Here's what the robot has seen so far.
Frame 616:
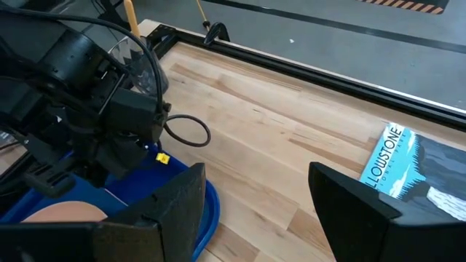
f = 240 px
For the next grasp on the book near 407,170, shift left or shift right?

Right

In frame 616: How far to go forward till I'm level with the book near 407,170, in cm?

21.8 cm

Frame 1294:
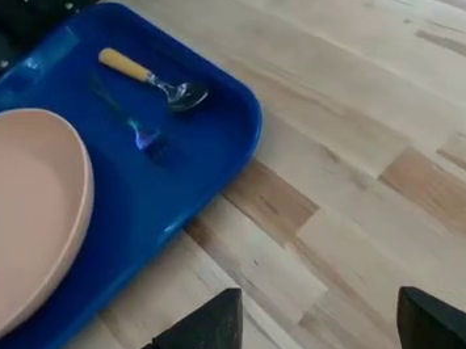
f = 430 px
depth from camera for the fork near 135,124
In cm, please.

43.2 cm

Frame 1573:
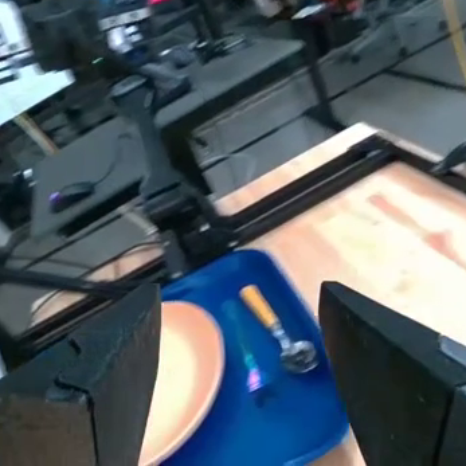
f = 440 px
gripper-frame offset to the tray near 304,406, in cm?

9.4 cm to the right, 28.8 cm down, 27.1 cm forward

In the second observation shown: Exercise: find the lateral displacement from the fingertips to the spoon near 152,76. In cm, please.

15.2 cm to the left

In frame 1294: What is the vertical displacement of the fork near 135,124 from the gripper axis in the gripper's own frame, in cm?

0.7 cm up

